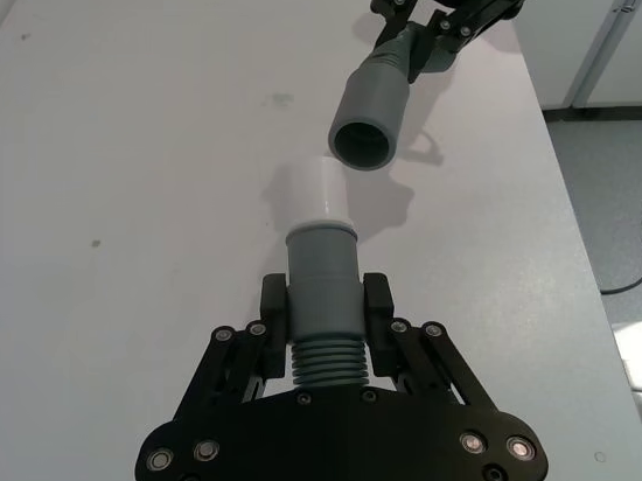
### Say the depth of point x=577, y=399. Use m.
It's about 0.262 meters away.

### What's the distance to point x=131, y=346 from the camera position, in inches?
The depth is 10.8 inches.

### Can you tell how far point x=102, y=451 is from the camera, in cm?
23.9 centimeters or so.

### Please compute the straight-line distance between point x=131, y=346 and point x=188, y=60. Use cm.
Around 29.7 centimeters.

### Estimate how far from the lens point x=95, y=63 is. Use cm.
44.9 centimeters, roughly.

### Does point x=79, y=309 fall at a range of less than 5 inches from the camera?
No.

